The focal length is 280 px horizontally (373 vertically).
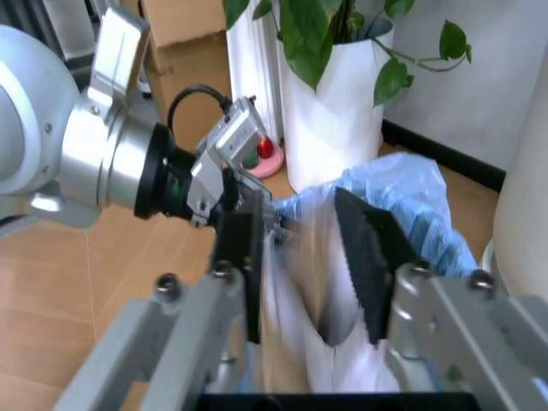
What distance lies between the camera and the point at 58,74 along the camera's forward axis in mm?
208

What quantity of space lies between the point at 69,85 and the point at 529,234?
650mm

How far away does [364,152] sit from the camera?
3.044ft

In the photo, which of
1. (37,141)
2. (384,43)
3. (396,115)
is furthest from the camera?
(396,115)

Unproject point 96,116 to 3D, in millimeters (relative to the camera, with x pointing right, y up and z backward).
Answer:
(-133, 52, -210)

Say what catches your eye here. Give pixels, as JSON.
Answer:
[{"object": "pale wad", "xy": [322, 350]}]

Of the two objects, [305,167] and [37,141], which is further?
[305,167]

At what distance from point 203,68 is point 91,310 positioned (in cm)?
85.2

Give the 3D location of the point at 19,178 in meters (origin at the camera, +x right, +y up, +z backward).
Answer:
(-0.182, 0.015, -0.198)

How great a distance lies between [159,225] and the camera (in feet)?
3.42

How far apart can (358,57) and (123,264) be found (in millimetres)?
883

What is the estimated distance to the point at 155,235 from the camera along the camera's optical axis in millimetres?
1016

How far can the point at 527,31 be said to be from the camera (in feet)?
2.54

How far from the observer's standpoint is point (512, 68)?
2.706ft

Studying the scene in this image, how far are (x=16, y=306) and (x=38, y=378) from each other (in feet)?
0.91

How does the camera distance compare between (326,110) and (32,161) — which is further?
(326,110)

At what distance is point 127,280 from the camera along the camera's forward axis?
0.89 metres

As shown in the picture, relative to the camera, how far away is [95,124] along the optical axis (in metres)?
0.21
